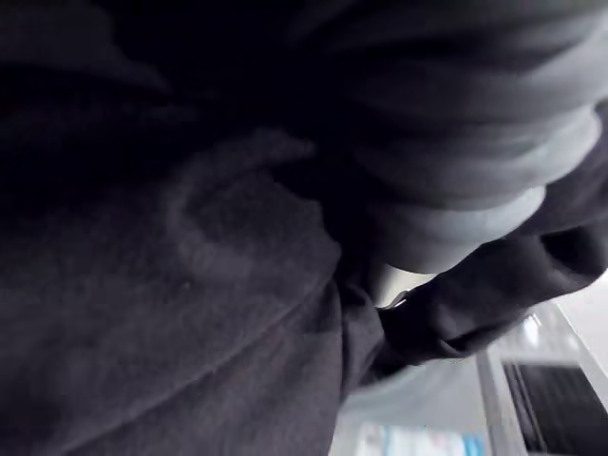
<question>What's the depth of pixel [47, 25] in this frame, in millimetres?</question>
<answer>64</answer>
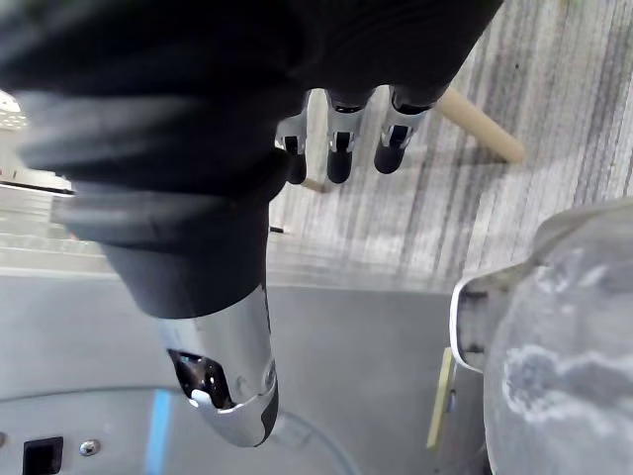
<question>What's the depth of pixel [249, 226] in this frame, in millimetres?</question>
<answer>60</answer>
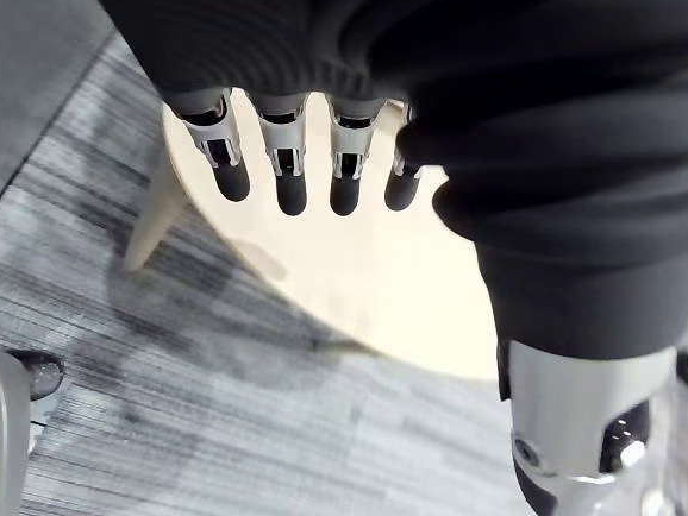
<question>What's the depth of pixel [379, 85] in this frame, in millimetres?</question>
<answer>67</answer>
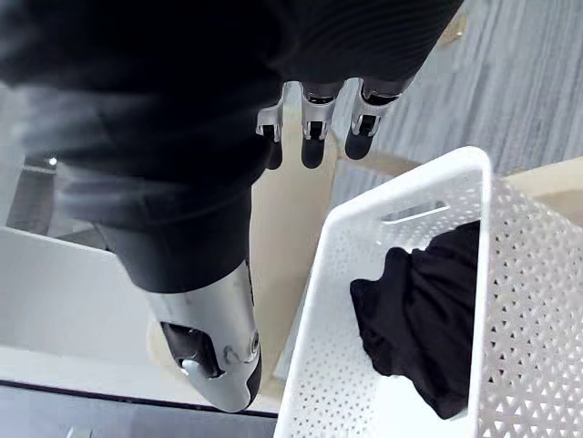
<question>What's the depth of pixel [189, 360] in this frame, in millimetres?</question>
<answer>73</answer>
